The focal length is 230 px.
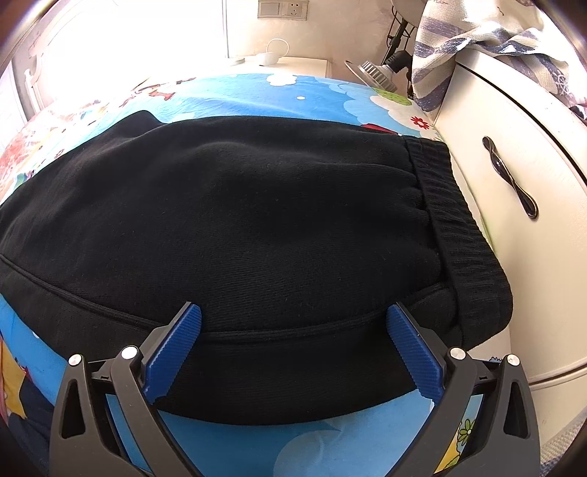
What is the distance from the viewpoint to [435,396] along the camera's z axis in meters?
0.050

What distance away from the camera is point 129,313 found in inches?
3.98

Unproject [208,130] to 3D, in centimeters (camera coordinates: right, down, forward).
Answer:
(-8.1, -10.5, 18.0)

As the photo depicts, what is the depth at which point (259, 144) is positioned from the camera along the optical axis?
6.88 inches

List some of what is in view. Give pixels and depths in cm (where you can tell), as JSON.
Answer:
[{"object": "dark curved handle", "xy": [506, 175]}, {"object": "ribbed waistband", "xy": [455, 206]}, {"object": "sweatpants", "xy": [239, 206], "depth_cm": 13.3}, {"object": "cream cabinet", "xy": [513, 257]}, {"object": "striped cloth", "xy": [458, 40]}, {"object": "blue cartoon sheet", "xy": [311, 447]}]

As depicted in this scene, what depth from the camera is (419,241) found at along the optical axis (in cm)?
13.0

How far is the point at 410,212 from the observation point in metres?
0.136

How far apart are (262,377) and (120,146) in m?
0.235

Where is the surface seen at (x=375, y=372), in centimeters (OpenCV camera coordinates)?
(4.1, 6.6, 9.8)

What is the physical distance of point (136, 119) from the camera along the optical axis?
20.8cm

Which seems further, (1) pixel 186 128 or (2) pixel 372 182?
(1) pixel 186 128

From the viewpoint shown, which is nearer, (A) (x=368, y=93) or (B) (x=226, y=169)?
(B) (x=226, y=169)

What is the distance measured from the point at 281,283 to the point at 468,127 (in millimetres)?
327

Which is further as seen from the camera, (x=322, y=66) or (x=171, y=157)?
(x=322, y=66)

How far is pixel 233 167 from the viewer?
146mm

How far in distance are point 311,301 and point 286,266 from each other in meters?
0.023

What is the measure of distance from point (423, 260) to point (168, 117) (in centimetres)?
36.7

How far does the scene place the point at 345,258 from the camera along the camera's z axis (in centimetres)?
12.1
